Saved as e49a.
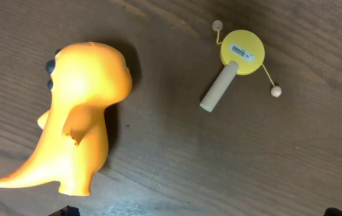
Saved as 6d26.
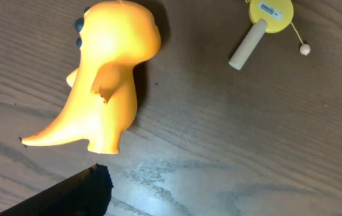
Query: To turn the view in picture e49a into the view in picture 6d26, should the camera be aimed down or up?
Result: down
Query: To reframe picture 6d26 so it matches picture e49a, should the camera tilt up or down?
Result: up
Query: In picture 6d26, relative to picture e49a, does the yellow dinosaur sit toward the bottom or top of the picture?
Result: top
